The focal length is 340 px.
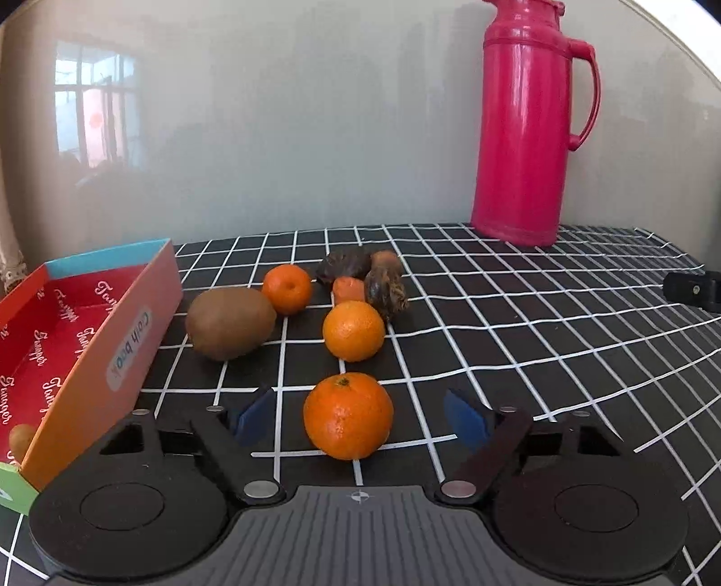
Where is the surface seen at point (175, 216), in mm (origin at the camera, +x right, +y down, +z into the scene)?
(-270, -137, 423)

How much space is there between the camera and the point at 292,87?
0.366 meters

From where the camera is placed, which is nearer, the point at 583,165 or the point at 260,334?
the point at 260,334

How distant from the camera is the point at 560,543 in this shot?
39 mm

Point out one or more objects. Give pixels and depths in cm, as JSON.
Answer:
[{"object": "glossy wall", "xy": [270, 135], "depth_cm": 39.4}]

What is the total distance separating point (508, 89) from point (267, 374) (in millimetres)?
415

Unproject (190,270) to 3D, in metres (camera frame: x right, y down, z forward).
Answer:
(-0.187, -0.044, 0.334)

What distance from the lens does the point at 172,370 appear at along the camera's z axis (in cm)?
20.0

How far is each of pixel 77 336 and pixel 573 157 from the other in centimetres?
73.2

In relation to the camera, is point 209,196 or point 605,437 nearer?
point 605,437

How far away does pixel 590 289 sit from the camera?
1.001 ft

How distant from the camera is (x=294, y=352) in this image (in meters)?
0.222

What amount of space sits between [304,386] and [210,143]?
373 mm

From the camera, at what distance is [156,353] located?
21.3 centimetres

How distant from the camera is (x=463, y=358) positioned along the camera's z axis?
0.215 m

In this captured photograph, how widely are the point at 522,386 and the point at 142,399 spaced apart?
24.0 cm

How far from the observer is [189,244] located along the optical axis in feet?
1.333

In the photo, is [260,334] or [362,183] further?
[362,183]
